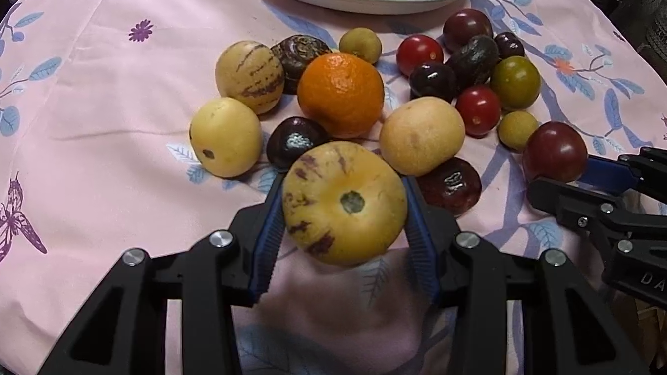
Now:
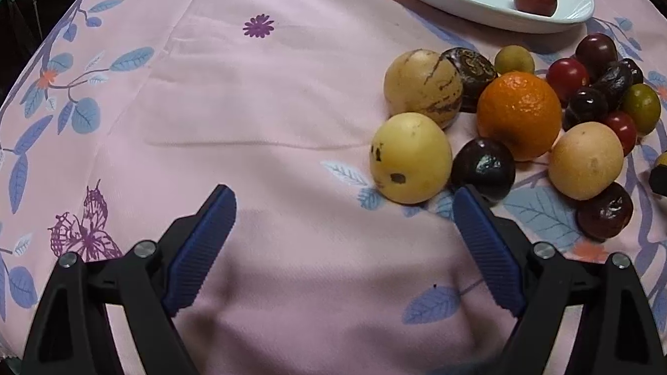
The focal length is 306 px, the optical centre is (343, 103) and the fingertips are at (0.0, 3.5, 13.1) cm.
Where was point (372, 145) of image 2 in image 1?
[190, 126]
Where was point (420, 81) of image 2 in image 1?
[233, 69]
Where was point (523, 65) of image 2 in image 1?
[364, 46]
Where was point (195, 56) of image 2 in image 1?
[89, 62]
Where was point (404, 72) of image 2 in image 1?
[222, 62]
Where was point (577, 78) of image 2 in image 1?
[425, 53]
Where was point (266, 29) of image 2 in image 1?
[146, 33]
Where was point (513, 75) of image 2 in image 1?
[326, 55]
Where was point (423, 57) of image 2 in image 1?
[240, 47]
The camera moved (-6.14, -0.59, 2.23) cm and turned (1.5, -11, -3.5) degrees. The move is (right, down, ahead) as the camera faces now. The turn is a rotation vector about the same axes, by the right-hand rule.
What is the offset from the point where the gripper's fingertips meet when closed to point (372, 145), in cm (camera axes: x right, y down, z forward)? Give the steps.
Match in image 1: (190, 126)
Lens distortion: too large to triangulate
Depth by eye ≈ 12.8 cm
Right of the camera = (x - centre x) · depth / focal length = (372 - 343) · 12.8 / 306 = 1.2 cm
Down from the camera = (y - centre y) · depth / focal length = (145 - 103) · 12.8 / 306 = 1.8 cm
Offset = (right, down, depth) - fingertips = (1.2, 1.8, 12.8) - (0.0, 3.5, 13.1) = (1.2, -1.7, -0.3) cm
Is that point where the fingertips would close? maybe
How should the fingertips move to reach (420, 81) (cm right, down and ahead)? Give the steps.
Match in image 1: (233, 69)
Lens distortion: small
Without the rotation = (233, 69) rotated by (-1.5, 11, 3.5) degrees = (298, 74)
Shift in x = 298 - 420 = -122 px
Pixels from centre = 298 - 343 = -45 px
Depth = (focal length · move right - pixels from centre · move ahead) / shift = (306 · (-6.14) - (-45) · 2.23) / (-122) = (-1878.84 - (-100.35)) / (-122) = -1778.49 / (-122) = 14.6 cm
Right of the camera = (x - centre x) · depth / focal length = (420 - 343) · 14.6 / 306 = 3.7 cm
Down from the camera = (y - centre y) · depth / focal length = (81 - 103) · 14.6 / 306 = -1.0 cm
Offset = (right, down, depth) - fingertips = (3.7, -1.0, 14.6) - (0.0, 3.5, 13.1) = (3.7, -4.5, 1.5) cm
Is that point where the fingertips would close? no
